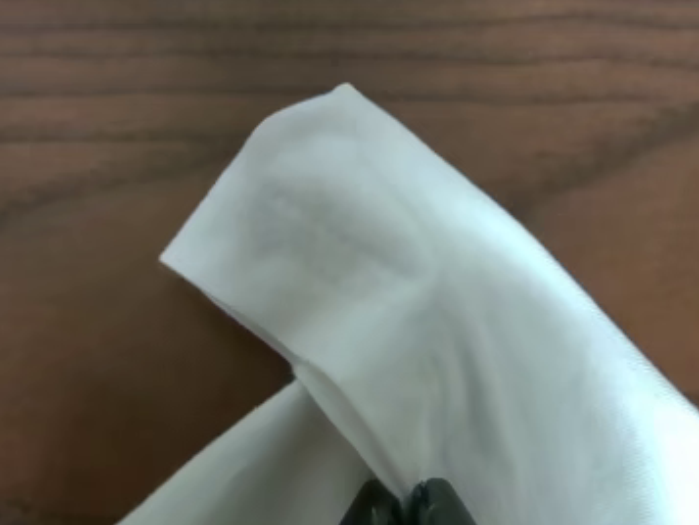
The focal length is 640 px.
| point [537, 273] depth from viewpoint | 11.9 centimetres |
| Euclidean distance point [560, 112] to point [0, 312] | 12.0 centimetres |
| point [553, 283] observed depth | 11.9 centimetres |
| farther of point [560, 112] and point [0, 312] | Point [560, 112] |
